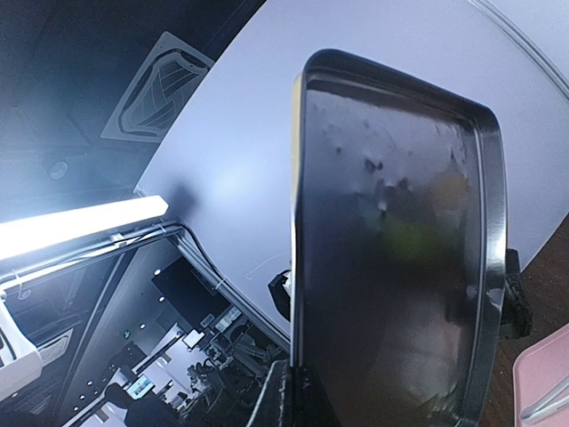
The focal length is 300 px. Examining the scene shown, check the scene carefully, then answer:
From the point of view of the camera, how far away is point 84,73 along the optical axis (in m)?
1.324

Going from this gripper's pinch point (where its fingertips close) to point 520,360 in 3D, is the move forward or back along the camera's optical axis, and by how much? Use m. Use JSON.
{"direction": "forward", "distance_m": 0.288}

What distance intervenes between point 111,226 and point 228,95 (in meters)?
0.419

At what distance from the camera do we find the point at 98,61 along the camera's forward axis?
53.75 inches

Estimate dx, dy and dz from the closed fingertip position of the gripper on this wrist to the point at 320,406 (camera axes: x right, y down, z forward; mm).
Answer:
(6, -6, -29)

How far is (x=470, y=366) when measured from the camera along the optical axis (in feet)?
0.415

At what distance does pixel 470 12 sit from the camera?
1.872ft

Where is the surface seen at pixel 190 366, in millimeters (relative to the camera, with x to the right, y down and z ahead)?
(-1205, 1899, 3230)

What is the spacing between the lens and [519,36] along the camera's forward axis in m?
0.529

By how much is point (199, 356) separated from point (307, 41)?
144.83 inches

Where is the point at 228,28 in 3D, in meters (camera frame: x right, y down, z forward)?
(-0.502, -1.504, 2.137)

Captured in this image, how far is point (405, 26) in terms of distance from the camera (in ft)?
2.013

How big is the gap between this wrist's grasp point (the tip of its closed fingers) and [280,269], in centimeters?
64.9

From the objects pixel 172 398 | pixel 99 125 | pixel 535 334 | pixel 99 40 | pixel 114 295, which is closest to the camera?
pixel 535 334

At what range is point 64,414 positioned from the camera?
9.229 ft

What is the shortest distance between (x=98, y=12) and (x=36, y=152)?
867mm

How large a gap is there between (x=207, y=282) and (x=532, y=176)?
946 mm

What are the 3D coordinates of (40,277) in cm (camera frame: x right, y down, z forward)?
(-42.4, 11.1, 38.4)

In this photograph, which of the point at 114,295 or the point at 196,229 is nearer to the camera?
the point at 196,229

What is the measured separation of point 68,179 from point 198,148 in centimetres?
147.8

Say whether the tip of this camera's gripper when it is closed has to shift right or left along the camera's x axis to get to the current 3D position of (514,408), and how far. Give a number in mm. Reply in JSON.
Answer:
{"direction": "right", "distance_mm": 363}

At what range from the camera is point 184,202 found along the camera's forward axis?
778mm

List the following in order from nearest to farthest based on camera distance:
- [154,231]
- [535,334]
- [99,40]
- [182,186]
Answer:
[535,334]
[154,231]
[182,186]
[99,40]

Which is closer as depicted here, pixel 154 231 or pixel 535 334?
pixel 535 334

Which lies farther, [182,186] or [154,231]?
[182,186]

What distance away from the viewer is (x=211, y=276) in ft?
2.571

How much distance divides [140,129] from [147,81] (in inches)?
14.46
